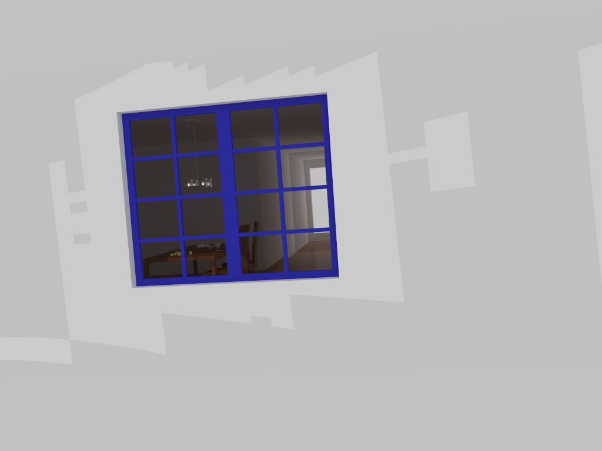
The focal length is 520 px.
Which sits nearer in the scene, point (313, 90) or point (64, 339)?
point (313, 90)

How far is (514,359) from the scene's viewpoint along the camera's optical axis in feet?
12.8

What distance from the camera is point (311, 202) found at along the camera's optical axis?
628 inches

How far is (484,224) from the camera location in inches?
152

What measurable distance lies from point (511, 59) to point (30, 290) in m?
4.23

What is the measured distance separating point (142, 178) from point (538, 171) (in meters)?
7.50

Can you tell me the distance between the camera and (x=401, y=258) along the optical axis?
396 cm

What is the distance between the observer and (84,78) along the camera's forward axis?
166 inches

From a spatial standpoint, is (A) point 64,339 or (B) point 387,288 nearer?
(B) point 387,288

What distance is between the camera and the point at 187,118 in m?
6.88

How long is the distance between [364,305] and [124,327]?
1.97 metres

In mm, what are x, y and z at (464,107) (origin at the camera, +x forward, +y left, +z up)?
(3832, -1199, 871)

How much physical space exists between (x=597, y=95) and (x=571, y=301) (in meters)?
1.49

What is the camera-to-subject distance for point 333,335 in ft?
13.3

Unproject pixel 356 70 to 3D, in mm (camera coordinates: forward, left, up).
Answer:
(3918, -418, 1164)

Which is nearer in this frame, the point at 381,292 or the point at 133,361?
the point at 381,292

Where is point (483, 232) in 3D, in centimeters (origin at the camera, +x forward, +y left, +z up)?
(387, -135, -5)

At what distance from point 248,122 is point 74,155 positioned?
141 inches

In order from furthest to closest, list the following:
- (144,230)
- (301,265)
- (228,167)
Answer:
(301,265) > (144,230) > (228,167)

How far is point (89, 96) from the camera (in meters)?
4.22

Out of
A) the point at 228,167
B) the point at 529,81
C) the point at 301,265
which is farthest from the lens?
the point at 301,265

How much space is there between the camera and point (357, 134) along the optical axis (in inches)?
155

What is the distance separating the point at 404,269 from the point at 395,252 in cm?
15
